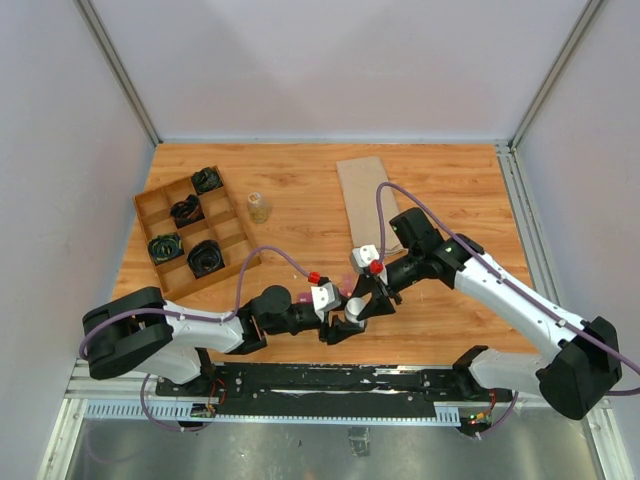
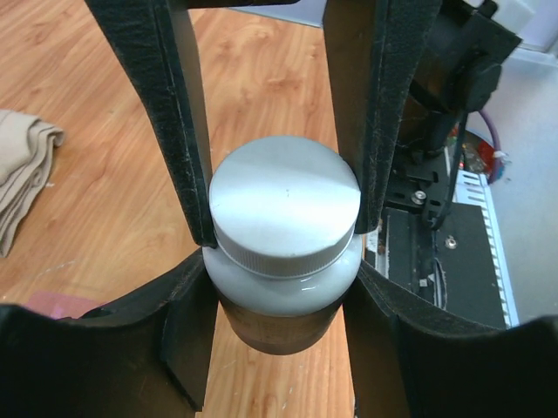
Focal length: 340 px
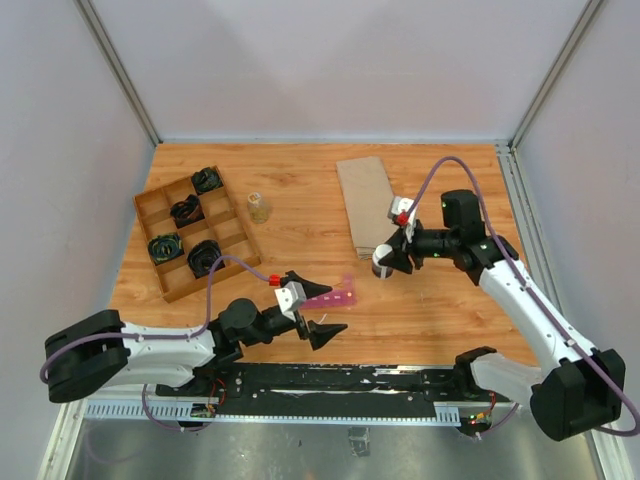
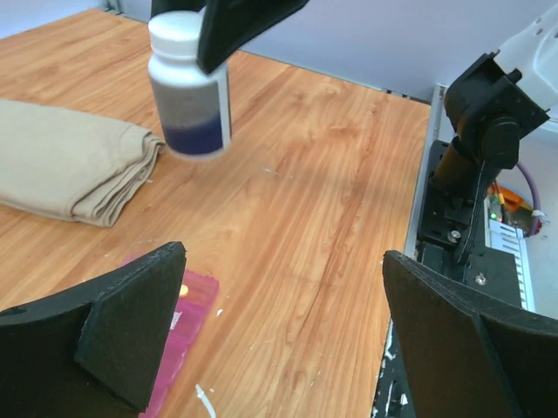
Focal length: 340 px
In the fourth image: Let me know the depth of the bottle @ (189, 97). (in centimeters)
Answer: 21.1
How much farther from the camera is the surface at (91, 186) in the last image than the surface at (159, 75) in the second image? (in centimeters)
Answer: 25.5
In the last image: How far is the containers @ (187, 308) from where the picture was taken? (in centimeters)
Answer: 26.0
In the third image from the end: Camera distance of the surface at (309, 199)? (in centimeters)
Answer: 8.3
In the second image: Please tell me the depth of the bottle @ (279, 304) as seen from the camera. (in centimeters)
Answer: 9.1
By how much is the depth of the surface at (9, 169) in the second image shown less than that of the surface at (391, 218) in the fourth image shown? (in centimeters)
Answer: 11.5
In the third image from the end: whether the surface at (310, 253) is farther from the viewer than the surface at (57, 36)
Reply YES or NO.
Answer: NO
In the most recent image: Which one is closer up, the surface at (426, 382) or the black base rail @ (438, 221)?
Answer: surface at (426, 382)
